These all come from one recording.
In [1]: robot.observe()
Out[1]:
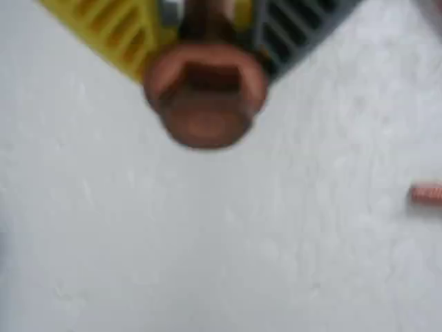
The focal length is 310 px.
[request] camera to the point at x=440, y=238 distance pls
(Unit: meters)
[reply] Close to 0.271m.
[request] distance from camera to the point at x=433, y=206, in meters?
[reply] 0.274m, roughly.
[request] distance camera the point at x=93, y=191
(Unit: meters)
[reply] That's 0.328m.
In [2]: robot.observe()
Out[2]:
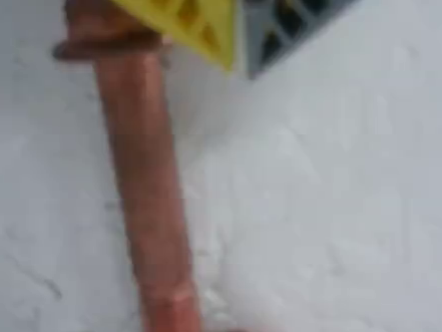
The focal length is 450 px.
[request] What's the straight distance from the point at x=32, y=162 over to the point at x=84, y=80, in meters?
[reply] My estimate is 0.028m.
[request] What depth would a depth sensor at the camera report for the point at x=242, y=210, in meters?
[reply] 0.132m from the camera.
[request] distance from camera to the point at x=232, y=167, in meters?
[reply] 0.129m, roughly.
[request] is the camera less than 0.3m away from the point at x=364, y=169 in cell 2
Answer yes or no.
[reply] yes
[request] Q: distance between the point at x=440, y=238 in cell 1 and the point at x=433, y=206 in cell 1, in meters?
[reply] I get 0.028m.
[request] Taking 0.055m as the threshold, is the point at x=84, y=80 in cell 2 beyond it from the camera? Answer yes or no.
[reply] yes
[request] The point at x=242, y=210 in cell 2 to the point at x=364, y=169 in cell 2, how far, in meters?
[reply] The distance is about 0.036m.
